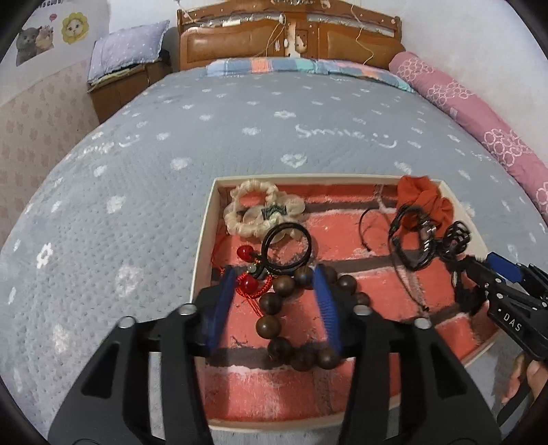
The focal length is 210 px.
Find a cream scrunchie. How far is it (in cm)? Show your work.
Location: (248, 226)
Opposite edges: (229, 203), (296, 219)
Apparent span = √((296 − 229)² + (219 − 203)²) = 69 px
Actual span ≈ 7.2 cm
Depth = focal length × actual span ÷ apparent span = 210 × 7.2 ÷ 69 = 21.9 cm
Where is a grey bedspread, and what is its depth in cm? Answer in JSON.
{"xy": [101, 246], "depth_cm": 20.2}
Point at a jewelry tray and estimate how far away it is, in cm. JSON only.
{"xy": [246, 394], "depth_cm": 11.8}
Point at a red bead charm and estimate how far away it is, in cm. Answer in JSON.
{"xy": [244, 252], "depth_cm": 19.5}
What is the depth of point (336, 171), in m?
0.304
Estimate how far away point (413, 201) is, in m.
0.210
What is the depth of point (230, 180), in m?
0.232
